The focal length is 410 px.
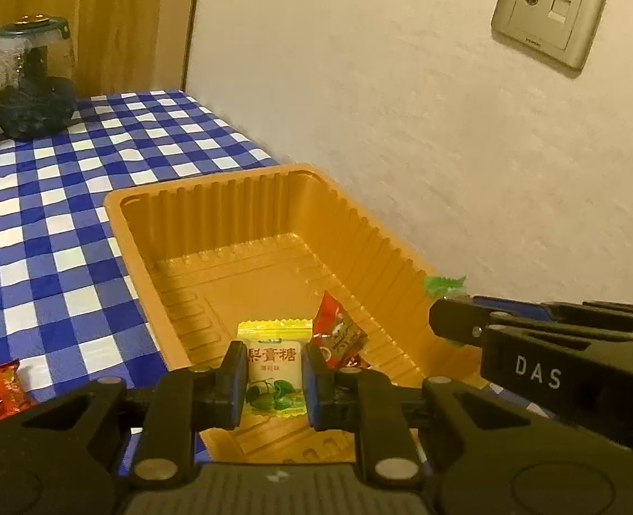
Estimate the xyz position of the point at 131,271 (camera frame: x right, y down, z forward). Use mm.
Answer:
(-116, 9, 241)

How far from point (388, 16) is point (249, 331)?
34.4 centimetres

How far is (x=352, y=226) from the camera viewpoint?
36.5cm

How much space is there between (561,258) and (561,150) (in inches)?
3.39

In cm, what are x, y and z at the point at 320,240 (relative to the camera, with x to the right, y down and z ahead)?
(0.3, -1.6, 39.5)

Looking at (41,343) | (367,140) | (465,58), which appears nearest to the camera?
(41,343)

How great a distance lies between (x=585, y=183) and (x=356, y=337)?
0.707 feet

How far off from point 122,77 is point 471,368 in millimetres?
662

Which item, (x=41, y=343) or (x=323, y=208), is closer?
(x=41, y=343)

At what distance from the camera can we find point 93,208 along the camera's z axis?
0.375 metres

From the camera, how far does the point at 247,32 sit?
514mm

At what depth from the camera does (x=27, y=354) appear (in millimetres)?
237

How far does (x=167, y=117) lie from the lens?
1.868 feet

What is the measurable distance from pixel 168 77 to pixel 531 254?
63.9cm

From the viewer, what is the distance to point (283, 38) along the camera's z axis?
1.530 ft

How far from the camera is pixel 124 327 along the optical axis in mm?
282

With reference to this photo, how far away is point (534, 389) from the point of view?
11.2cm

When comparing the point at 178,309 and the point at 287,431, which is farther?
the point at 178,309

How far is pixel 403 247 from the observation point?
331 mm

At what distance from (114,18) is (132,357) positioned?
547 millimetres

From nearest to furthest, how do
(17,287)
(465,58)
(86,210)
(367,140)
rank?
(17,287), (465,58), (86,210), (367,140)

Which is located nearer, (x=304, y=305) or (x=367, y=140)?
(x=304, y=305)

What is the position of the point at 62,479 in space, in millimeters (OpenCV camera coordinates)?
(-39, 36, 49)
